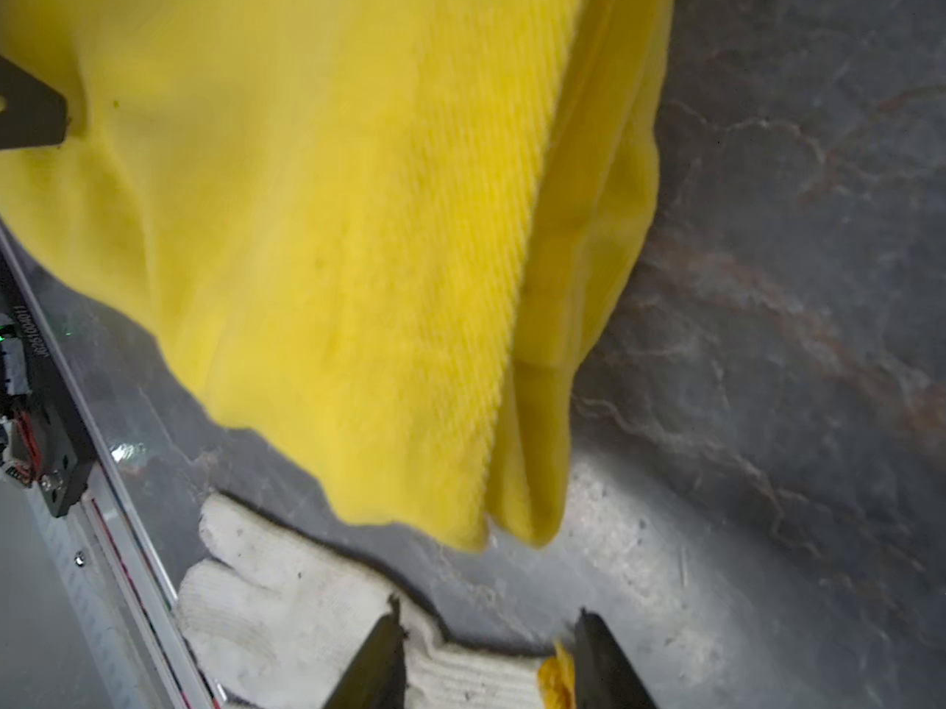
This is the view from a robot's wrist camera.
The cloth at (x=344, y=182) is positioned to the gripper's left.
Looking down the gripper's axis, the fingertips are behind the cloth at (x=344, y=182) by 27 mm.
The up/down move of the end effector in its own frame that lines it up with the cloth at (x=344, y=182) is 77 mm up.
